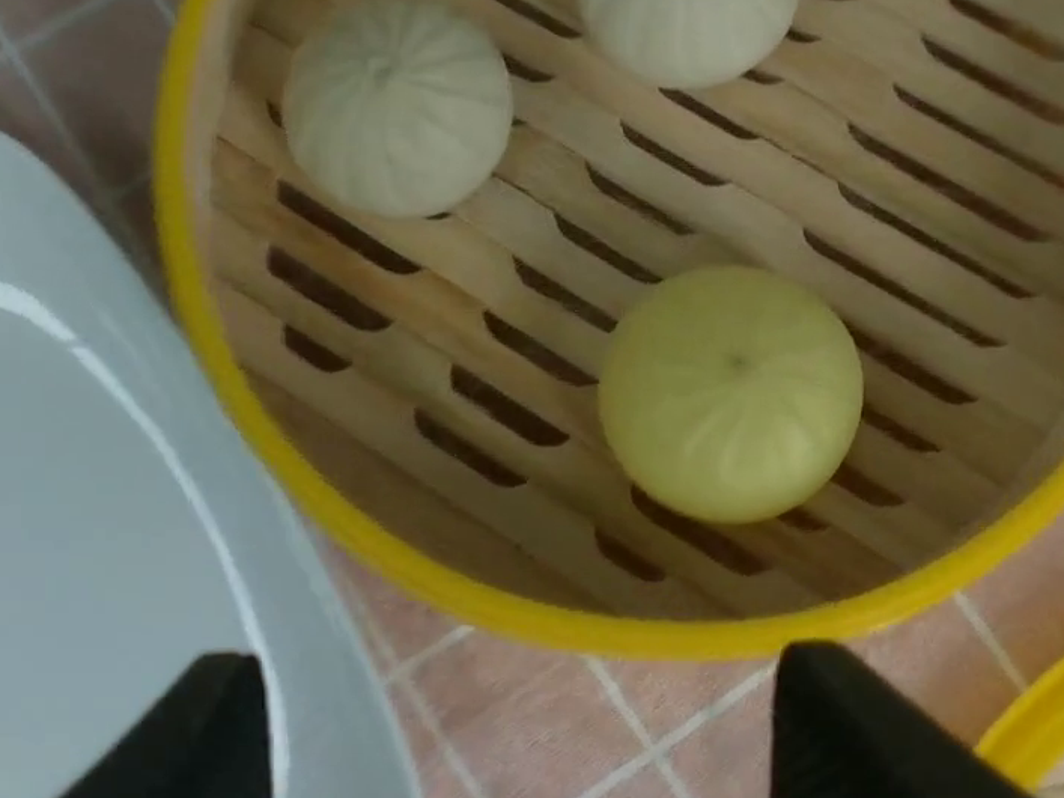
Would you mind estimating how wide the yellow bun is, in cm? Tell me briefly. Roughly 5.2 centimetres.
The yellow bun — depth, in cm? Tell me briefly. Roughly 26.6 centimetres.
